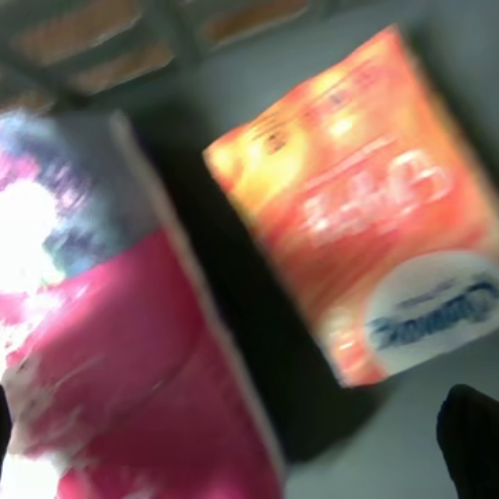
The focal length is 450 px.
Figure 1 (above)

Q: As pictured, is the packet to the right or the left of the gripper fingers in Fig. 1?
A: right
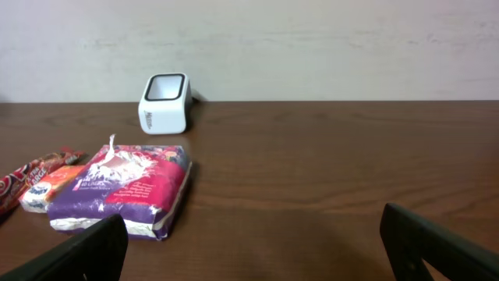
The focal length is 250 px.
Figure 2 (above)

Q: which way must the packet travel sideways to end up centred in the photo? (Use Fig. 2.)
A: right
